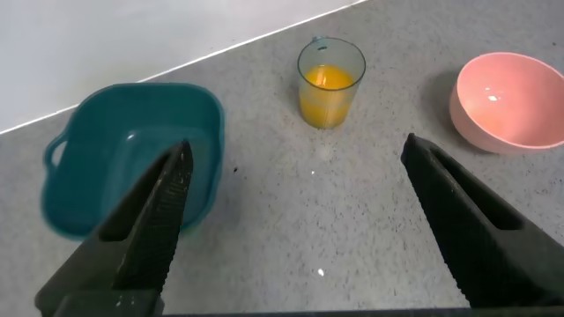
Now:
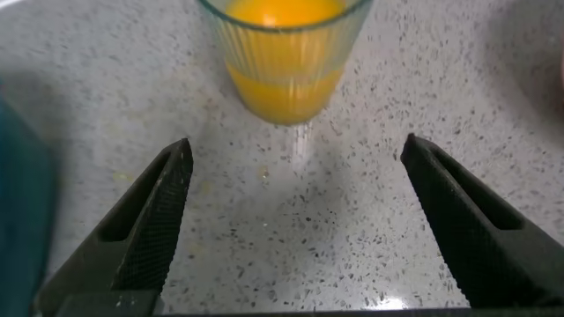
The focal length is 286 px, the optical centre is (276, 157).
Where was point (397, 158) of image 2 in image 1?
[375, 147]
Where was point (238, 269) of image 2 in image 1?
[300, 190]
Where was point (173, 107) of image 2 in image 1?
[267, 119]
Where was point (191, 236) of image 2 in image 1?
[278, 176]
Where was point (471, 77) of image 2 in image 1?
[413, 111]
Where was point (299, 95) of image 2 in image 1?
[332, 113]
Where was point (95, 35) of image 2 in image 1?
[227, 82]
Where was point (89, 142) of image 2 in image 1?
[227, 132]
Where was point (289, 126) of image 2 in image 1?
[324, 129]
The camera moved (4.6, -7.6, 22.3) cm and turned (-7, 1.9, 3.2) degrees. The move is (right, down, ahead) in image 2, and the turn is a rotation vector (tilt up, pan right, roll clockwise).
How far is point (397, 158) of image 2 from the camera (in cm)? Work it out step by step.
Match in image 1: (375, 147)
Lens distortion: small
Without the rotation = (375, 147) rotated by (7, -1.9, -3.2) degrees = (364, 107)
Parallax in y = 107 - 158 = -51 px
Pixels from centre = 107 - 157 = -50 px
Depth = (focal length * move down - pixels from centre * move ahead) / parallax = (286 * (-7.6) - (-50) * 22.3) / (-51) = (-2173.6 - (-1115)) / (-51) = -1058.6 / (-51) = 20.8 cm
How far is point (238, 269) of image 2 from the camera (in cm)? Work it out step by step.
Match in image 1: (300, 190)
Lens distortion: small
Without the rotation = (300, 190) rotated by (7, -1.9, -3.2) degrees = (291, 154)
Parallax in y = 154 - 269 = -115 px
Pixels from centre = 154 - 157 = -3 px
Depth = (focal length * move down - pixels from centre * move ahead) / parallax = (286 * (-7.6) - (-3) * 22.3) / (-115) = (-2173.6 - (-66.9)) / (-115) = -2106.7 / (-115) = 18.3 cm
